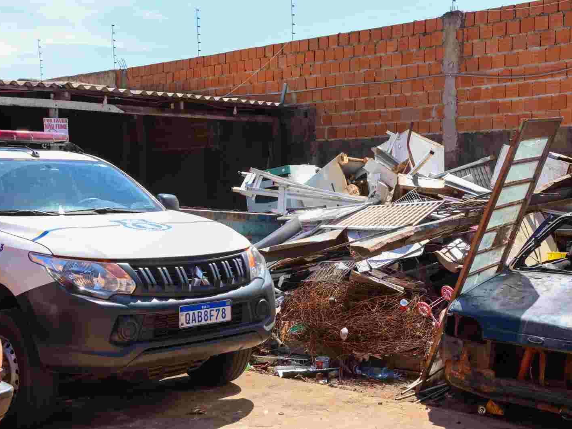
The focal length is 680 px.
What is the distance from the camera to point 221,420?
15.4ft

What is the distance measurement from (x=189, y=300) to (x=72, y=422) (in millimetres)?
1199

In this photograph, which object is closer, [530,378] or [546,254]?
[530,378]

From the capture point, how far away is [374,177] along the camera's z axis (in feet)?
33.9

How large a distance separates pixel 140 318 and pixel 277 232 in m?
4.43

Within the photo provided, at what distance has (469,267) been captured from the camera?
199 inches

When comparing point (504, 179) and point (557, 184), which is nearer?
point (504, 179)

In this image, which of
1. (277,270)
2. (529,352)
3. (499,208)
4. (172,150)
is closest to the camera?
(529,352)

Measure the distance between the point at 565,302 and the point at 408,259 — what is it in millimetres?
3098

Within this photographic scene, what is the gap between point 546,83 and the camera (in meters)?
11.2

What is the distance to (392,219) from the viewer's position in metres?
7.51

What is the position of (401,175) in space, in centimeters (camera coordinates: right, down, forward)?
(155, -52, 908)

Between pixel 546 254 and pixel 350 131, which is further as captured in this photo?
pixel 350 131

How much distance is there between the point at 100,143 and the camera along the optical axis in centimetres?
1747

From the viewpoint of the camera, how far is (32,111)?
50.7ft

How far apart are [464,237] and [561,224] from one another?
2078 mm

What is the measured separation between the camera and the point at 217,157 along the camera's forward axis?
1639cm

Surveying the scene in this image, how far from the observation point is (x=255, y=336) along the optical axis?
4.78 metres

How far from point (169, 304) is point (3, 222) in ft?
4.32

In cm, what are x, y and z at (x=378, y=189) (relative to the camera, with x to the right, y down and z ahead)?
(123, -33, 896)

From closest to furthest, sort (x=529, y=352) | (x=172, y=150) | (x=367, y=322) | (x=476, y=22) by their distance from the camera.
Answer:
(x=529, y=352) → (x=367, y=322) → (x=476, y=22) → (x=172, y=150)

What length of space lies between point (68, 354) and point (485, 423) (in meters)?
2.81

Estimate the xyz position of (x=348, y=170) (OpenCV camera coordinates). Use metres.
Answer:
(1.09, -0.77, 11.76)
